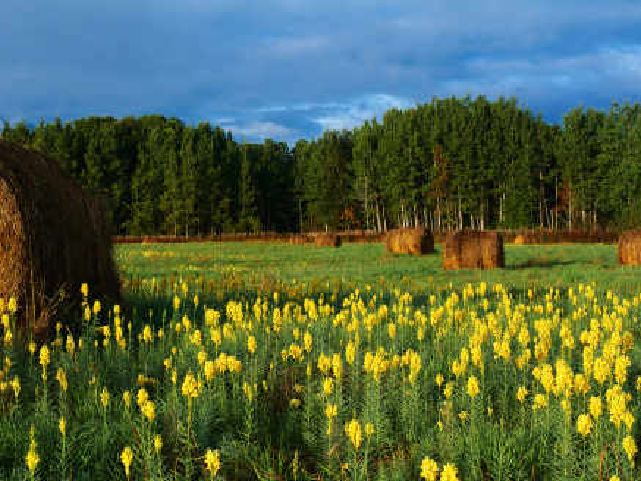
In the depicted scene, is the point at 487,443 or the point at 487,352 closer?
the point at 487,443

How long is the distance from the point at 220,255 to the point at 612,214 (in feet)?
151

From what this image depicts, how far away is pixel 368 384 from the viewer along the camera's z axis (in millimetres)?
4601

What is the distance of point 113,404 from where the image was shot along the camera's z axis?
4575 millimetres

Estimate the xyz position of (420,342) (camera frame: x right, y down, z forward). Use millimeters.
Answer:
(860, 912, 6546)

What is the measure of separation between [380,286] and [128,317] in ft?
20.0

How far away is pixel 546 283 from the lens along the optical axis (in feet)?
47.7

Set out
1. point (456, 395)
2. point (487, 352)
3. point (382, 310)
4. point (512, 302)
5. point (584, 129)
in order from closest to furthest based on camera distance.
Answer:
point (456, 395), point (487, 352), point (382, 310), point (512, 302), point (584, 129)

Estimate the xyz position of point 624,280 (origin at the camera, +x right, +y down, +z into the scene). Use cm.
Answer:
(593, 80, 1523)

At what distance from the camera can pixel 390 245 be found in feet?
98.8

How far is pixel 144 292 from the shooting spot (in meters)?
10.9

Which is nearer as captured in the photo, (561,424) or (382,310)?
(561,424)

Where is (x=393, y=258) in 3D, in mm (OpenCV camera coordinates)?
(2362, 619, 24543)

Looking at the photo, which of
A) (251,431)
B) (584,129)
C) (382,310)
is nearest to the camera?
(251,431)

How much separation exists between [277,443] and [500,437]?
130 centimetres

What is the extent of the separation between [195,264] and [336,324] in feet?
47.8

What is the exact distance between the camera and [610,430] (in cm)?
429

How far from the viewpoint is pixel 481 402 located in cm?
467

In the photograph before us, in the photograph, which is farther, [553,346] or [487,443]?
[553,346]

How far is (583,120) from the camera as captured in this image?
219ft

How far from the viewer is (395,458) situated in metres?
3.94

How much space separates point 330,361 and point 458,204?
63.4 meters

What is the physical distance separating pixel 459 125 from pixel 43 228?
62.5 metres
